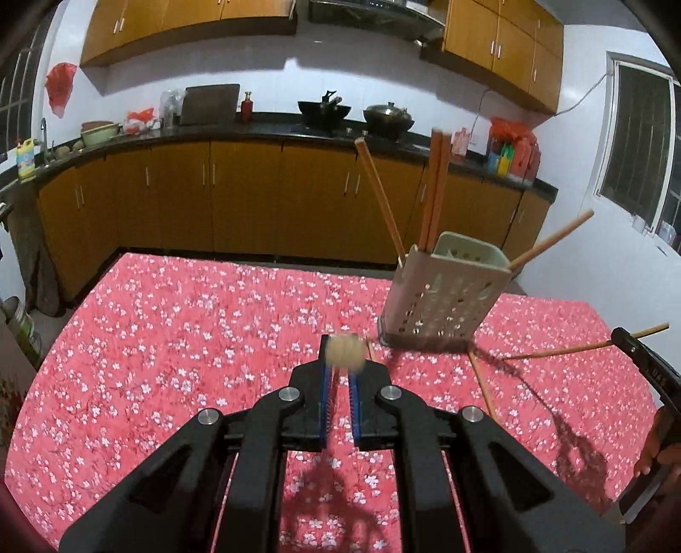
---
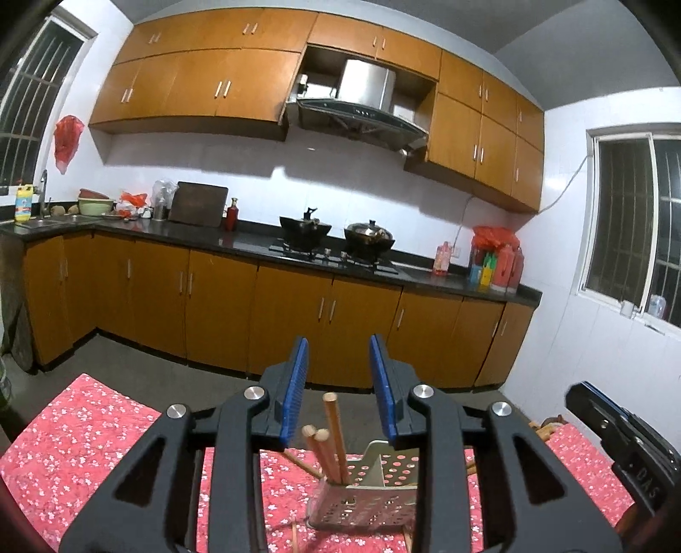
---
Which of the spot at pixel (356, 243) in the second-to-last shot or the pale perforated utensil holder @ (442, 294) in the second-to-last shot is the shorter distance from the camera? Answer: pale perforated utensil holder @ (442, 294) in the second-to-last shot
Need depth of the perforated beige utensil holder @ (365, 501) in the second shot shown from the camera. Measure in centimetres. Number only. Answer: 19.2
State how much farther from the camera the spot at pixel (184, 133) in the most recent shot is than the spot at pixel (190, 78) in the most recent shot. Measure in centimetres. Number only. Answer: 40.7
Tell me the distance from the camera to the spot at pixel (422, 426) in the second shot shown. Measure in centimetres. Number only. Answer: 6.6
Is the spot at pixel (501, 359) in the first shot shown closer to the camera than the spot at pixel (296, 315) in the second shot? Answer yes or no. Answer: Yes.
